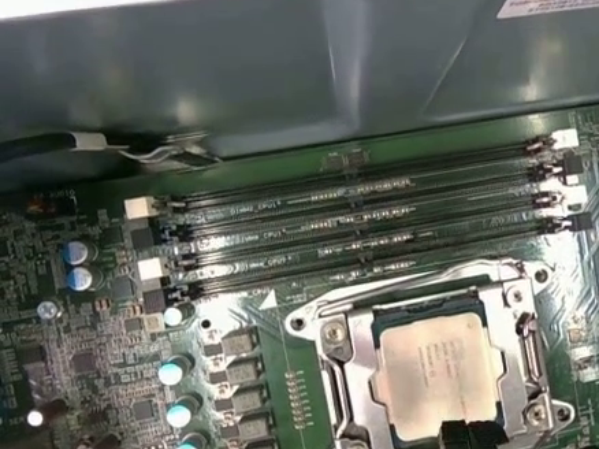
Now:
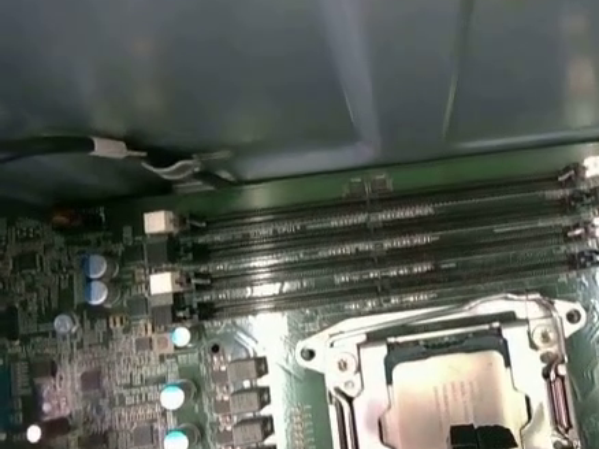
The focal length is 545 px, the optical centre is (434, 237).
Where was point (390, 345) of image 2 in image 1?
[376, 312]
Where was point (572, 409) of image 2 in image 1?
[541, 359]
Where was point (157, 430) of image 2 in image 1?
[157, 404]
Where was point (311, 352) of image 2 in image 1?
[300, 322]
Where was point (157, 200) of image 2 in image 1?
[131, 181]
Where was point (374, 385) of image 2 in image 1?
[362, 349]
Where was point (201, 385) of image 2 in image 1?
[195, 359]
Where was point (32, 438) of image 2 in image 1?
[33, 423]
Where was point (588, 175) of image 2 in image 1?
[556, 147]
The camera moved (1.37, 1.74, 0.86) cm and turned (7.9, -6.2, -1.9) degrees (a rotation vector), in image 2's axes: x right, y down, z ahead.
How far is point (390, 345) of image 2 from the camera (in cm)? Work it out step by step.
Same point in image 1: (376, 312)
Lens distortion: small
Corrected for the turn = (376, 312) rotated by (-7.9, 6.2, 1.9) degrees = (431, 389)
Disparity in y = 389 - 345 = 44 px
Pixels from centre = 389 - 237 = 152 px
Depth = (focal length * move down - pixels from centre * move ahead) / disparity = (545 * 1.74 - 152 * 0.86) / 44 = (948.3 - 130.72) / 44 = 817.58 / 44 = 18.6 cm
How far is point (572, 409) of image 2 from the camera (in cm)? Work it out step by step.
Same point in image 1: (541, 359)
Lens distortion: small
Corrected for the turn = (541, 359) rotated by (-7.9, 6.2, 1.9) degrees = (604, 451)
Disparity in y = 451 - 409 = 42 px
Pixels from centre = 451 - 237 = 214 px
Depth = (focal length * move down - pixels from centre * move ahead) / disparity = (545 * 1.74 - 214 * 0.86) / 42 = (948.3 - 184.04) / 42 = 764.26 / 42 = 18.2 cm
